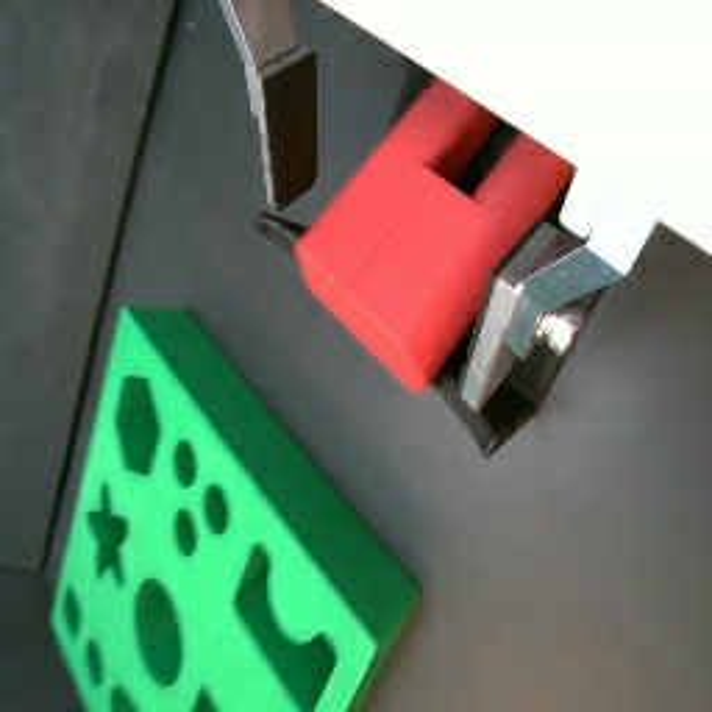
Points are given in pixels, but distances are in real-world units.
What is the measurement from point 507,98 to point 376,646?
176 millimetres

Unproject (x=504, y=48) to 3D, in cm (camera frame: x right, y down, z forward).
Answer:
(2.5, -3.7, 6.9)

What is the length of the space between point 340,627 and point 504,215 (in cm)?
15.2

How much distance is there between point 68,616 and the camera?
354 millimetres

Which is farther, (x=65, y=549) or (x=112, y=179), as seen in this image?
(x=65, y=549)

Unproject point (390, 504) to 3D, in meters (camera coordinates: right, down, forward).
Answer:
(0.024, 0.061, 0.242)

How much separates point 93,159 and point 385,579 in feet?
1.072

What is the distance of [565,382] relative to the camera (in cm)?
19.2

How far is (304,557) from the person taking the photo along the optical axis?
21.2cm

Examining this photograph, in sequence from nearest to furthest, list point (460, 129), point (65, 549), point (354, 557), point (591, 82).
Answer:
point (591, 82) → point (460, 129) → point (354, 557) → point (65, 549)

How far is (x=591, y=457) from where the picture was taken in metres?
0.187

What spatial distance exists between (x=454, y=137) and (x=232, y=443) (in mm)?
165

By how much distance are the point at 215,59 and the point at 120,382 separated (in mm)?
183

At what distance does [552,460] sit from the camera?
0.196 meters

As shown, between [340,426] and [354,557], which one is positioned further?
[340,426]

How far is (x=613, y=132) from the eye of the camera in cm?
6.2

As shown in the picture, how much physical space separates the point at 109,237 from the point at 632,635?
408mm

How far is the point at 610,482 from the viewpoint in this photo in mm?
183

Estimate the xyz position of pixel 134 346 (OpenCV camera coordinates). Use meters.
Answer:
(-0.140, -0.006, 0.286)

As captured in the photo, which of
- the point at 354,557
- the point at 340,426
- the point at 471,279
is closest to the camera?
the point at 471,279

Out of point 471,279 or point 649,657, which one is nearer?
point 471,279

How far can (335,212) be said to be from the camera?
0.166 m

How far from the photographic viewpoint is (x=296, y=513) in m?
0.229
